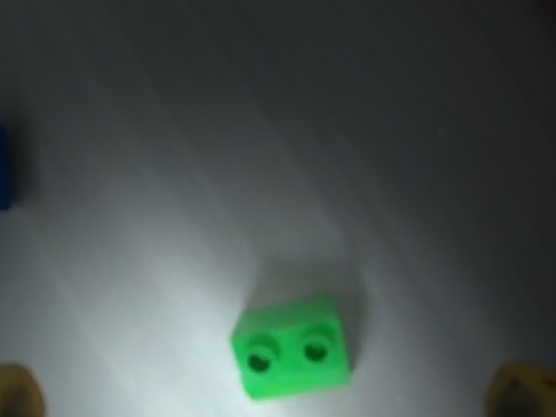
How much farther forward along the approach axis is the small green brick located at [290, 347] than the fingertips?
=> Looking down the gripper's axis, the fingertips are behind the small green brick located at [290, 347] by 4.2 cm.
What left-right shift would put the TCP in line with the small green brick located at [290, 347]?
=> Centering the tool tip on the small green brick located at [290, 347] calls for a sideways translation of 0.3 cm right.
